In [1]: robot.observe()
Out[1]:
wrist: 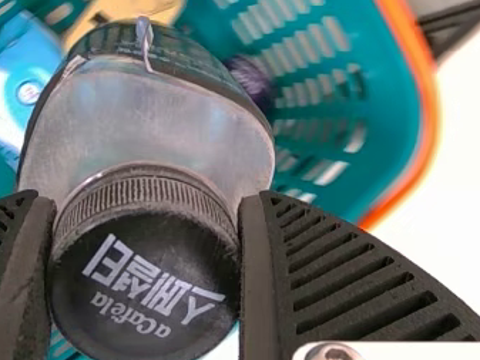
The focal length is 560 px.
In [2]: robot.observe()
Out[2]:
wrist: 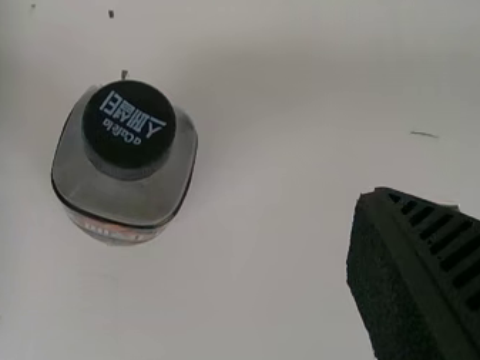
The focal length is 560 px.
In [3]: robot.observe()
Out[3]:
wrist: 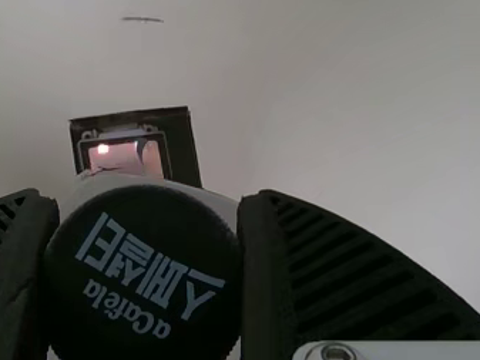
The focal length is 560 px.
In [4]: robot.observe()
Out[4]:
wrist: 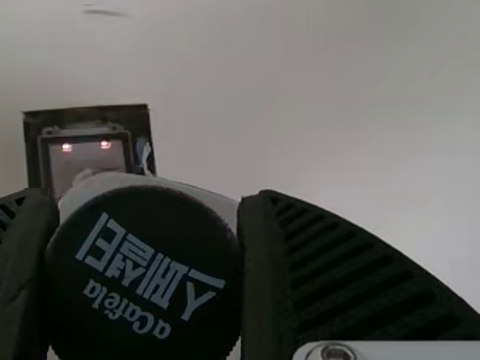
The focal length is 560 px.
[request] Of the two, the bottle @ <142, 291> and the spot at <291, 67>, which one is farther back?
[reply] The spot at <291, 67>
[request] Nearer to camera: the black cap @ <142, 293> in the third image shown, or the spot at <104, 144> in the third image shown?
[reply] The black cap @ <142, 293> in the third image shown
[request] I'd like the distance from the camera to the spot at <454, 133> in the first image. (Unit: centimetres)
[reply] ~39.3 centimetres
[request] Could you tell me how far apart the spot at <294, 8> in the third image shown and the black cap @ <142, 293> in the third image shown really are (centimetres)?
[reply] ~30.1 centimetres
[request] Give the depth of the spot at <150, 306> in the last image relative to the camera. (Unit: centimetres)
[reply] ~10.2 centimetres
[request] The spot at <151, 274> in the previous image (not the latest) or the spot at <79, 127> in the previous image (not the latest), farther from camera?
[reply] The spot at <79, 127> in the previous image (not the latest)
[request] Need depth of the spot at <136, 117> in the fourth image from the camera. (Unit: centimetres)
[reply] ~32.0 centimetres
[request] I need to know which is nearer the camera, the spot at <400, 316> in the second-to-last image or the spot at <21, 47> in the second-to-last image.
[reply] The spot at <400, 316> in the second-to-last image
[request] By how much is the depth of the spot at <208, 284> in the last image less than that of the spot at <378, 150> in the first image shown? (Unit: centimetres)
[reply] 23.0 centimetres
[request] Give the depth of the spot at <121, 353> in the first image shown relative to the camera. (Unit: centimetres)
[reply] ~11.3 centimetres
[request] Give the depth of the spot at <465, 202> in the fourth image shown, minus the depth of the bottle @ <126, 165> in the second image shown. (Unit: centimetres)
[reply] 16.9 centimetres
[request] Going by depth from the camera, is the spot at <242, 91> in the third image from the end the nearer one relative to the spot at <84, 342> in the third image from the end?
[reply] No
